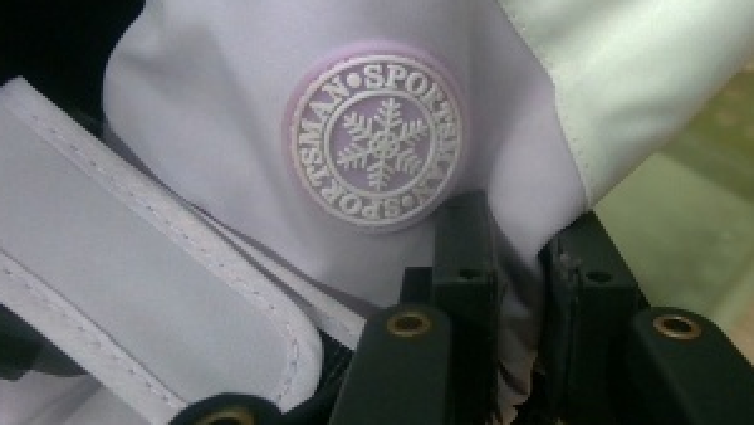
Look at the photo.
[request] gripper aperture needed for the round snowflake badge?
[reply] 2.8 centimeters
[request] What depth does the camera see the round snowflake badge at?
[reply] 8.7 centimeters
